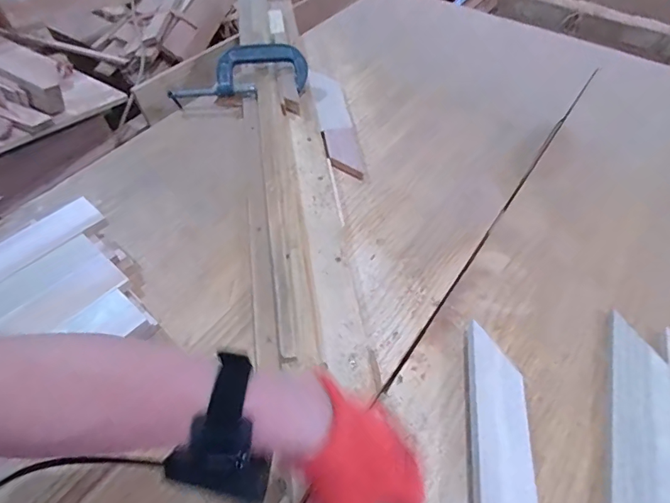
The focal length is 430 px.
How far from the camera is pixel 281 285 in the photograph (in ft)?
1.783

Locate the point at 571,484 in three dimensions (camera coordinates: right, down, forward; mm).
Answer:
(242, 239, 445)

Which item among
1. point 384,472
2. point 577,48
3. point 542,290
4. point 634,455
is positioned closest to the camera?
point 384,472

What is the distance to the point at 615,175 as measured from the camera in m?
0.720

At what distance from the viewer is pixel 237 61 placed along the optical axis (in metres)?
0.864

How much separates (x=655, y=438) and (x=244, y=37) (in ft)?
3.302

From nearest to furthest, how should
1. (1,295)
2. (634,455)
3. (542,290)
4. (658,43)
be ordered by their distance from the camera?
(634,455) < (1,295) < (542,290) < (658,43)

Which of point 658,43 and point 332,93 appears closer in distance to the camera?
point 332,93

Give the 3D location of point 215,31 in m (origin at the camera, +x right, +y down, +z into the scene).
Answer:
(-0.399, -0.738, 1.455)

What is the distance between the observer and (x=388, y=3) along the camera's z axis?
1208 millimetres

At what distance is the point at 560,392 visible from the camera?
0.504 metres

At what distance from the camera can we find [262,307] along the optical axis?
559mm

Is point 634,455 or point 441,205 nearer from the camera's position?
point 634,455

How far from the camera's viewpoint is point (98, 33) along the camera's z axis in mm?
1485

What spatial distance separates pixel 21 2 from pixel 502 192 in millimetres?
1403

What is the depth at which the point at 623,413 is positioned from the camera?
1.566 feet

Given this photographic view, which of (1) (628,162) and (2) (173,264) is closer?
(2) (173,264)

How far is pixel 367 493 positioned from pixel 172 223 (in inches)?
19.66

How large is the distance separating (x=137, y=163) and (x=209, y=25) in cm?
91.6

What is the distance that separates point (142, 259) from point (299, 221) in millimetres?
235

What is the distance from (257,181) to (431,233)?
0.919 ft

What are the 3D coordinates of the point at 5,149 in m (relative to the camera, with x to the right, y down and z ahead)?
(-0.691, -0.213, 0.911)

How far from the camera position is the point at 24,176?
1024mm
